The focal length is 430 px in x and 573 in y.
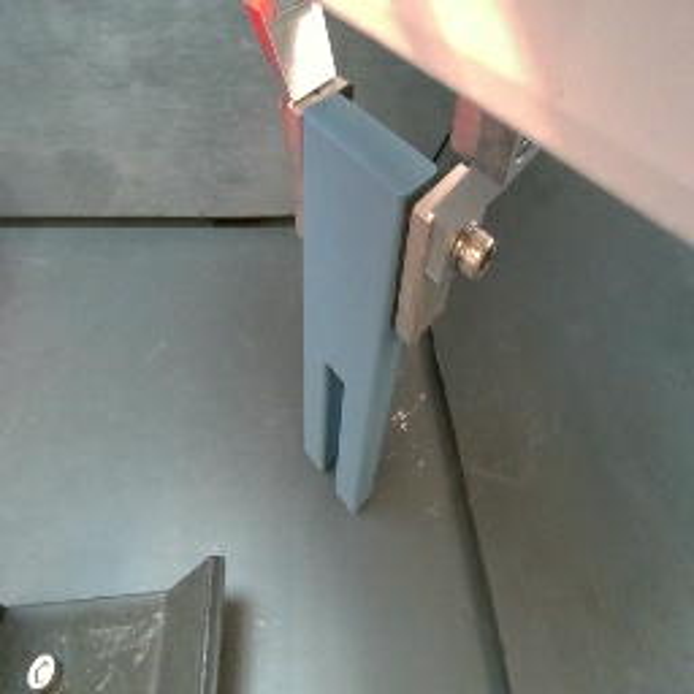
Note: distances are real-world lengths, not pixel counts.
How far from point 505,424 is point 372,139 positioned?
0.470 feet

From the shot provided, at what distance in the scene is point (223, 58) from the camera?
1.003 feet

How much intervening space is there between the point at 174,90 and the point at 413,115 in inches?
6.93

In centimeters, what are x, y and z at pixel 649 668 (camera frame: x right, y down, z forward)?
(11.0, 8.5, 15.0)

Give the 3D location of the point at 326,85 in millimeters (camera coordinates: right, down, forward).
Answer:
(-4, -62, 131)

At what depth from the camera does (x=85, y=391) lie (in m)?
0.250

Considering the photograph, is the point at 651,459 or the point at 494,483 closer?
the point at 651,459

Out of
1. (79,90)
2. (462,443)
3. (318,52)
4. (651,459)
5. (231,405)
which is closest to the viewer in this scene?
(318,52)

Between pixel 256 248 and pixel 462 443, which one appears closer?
pixel 462 443

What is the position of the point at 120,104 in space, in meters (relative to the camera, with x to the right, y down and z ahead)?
(-0.158, -0.134, 0.305)

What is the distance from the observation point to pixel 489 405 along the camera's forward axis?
225mm

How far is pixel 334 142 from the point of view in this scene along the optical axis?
0.117 meters

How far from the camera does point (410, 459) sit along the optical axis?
0.238 m

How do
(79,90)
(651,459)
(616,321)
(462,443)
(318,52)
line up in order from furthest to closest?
1. (79,90)
2. (462,443)
3. (616,321)
4. (651,459)
5. (318,52)

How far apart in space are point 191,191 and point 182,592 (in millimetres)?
220

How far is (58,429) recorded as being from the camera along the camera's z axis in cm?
23.7

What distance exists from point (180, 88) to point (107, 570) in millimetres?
246

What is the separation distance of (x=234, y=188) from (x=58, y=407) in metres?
0.162

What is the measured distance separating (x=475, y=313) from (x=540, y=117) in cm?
19.0

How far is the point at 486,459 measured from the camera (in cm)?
21.6

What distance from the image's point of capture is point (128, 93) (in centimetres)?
30.4

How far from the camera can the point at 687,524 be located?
155mm

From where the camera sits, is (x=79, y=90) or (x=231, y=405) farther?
(x=79, y=90)
